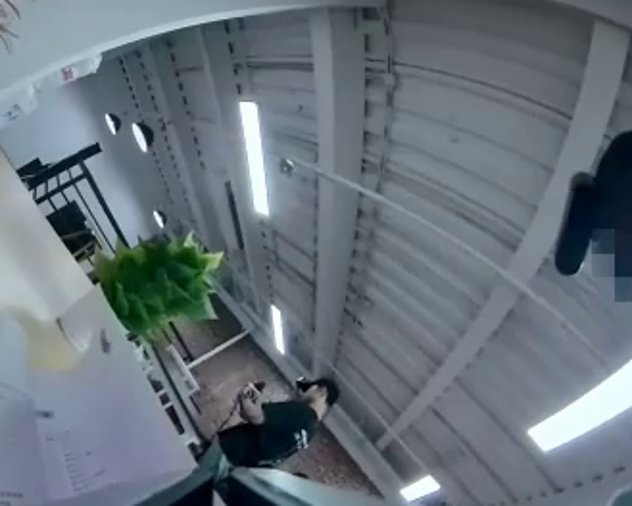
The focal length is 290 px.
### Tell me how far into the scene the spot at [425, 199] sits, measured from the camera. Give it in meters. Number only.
2.39

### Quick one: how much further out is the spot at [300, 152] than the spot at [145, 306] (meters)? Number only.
2.78

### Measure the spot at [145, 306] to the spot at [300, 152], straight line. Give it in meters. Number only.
3.02

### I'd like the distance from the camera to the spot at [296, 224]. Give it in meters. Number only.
3.82

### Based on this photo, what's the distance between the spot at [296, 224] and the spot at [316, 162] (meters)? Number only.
0.96

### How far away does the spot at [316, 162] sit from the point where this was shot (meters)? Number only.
3.09

